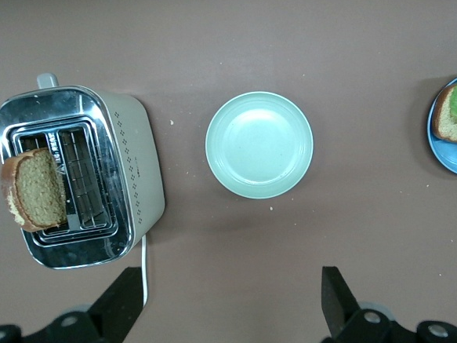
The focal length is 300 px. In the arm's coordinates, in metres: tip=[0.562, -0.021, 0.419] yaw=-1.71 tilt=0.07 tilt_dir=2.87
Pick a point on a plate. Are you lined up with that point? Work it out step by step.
Plate: at (259, 135)
Going straight down, the gripper lands at: (249, 156)
Gap right in the image ≈ 0.022 m
Gap up in the image ≈ 0.040 m
Image right, in the arm's axes = (cos(yaw), sin(yaw)) = (cos(-1.71), sin(-1.71)) = (-0.139, -0.990)
Image up, in the arm's axes = (-sin(yaw), cos(yaw)) = (0.990, -0.139)
Move = gap right × image right + gap up × image up = 0.022 × (-0.139, -0.990) + 0.040 × (0.990, -0.139) = (0.037, -0.027) m
New position = tip + move = (0.562, -0.021) + (0.037, -0.027) = (0.599, -0.048) m
Distance to move = √(0.037² + (-0.027)²) = 0.046 m
Lined up (within 0.02 m)? 0.046 ≥ 0.02, so no
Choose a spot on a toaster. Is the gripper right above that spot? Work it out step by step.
Toaster: at (97, 134)
Going straight down, the gripper lands at: (249, 156)
Gap right in the image ≈ -0.195 m
Gap up in the image ≈ 0.060 m
Image right, in the arm's axes = (cos(yaw), sin(yaw)) = (cos(-1.71), sin(-1.71)) = (-0.139, -0.990)
Image up, in the arm's axes = (-sin(yaw), cos(yaw)) = (0.990, -0.139)
Move = gap right × image right + gap up × image up = -0.195 × (-0.139, -0.990) + 0.060 × (0.990, -0.139) = (0.087, 0.185) m
New position = tip + move = (0.562, -0.021) + (0.087, 0.185) = (0.649, 0.164) m
Distance to move = √(0.087² + 0.185²) = 0.204 m
Lined up (within 0.02 m)? 0.204 ≥ 0.02, so no
